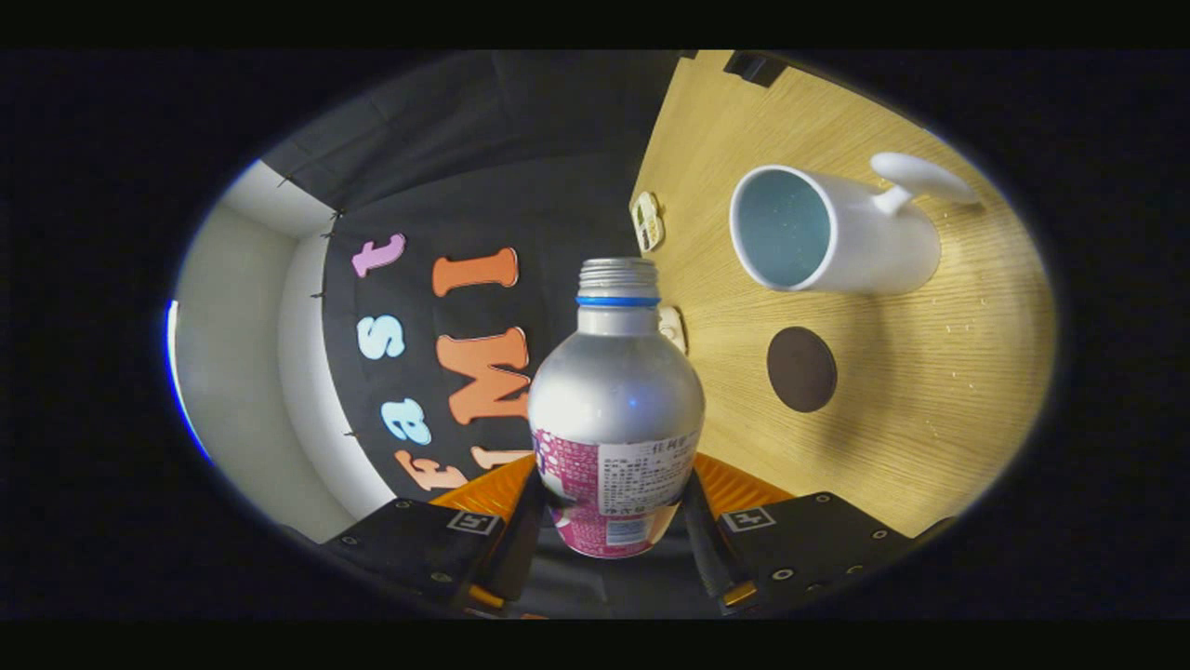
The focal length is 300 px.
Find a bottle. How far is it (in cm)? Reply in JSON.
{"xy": [615, 409], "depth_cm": 8.3}
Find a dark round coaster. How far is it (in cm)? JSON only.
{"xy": [801, 368], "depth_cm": 19.8}
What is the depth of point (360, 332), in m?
0.777
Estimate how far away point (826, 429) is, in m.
0.168
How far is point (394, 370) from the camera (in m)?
0.804
